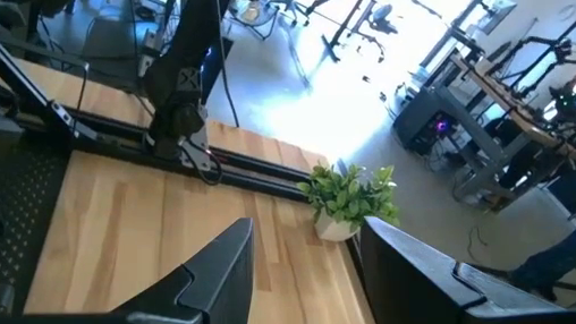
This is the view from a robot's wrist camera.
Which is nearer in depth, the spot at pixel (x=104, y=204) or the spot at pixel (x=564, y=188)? The spot at pixel (x=104, y=204).
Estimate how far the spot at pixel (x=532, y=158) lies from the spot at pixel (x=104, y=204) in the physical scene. ~3.67 m.
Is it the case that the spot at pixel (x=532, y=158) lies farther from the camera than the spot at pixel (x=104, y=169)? Yep.
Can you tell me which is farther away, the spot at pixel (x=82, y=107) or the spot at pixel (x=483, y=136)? The spot at pixel (x=483, y=136).
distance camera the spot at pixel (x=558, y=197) ~4.27 m.
